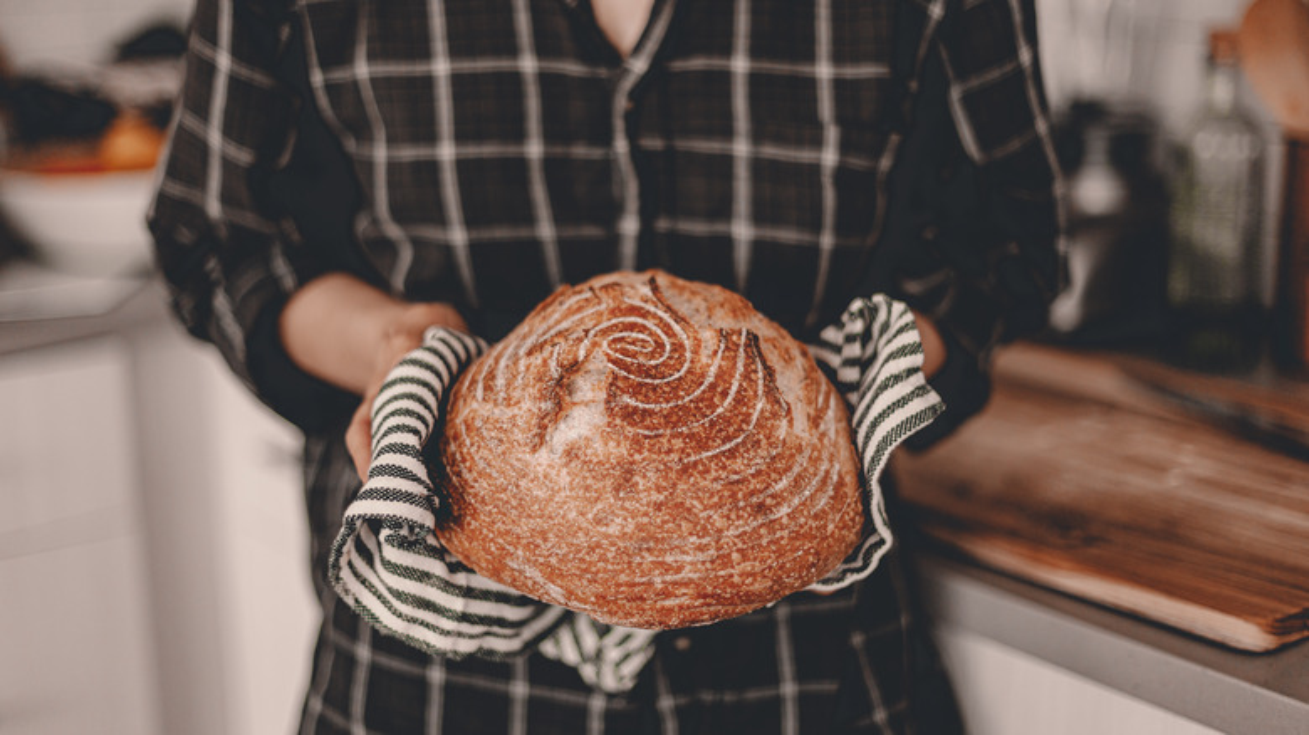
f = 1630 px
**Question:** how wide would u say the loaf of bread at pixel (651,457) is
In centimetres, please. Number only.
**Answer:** 20.8

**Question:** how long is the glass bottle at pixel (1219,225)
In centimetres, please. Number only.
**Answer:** 30.2

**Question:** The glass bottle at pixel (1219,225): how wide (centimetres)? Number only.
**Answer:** 7.8

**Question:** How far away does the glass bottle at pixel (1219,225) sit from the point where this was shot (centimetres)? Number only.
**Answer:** 145.3

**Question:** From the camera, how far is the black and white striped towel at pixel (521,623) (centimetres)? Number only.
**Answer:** 90.4

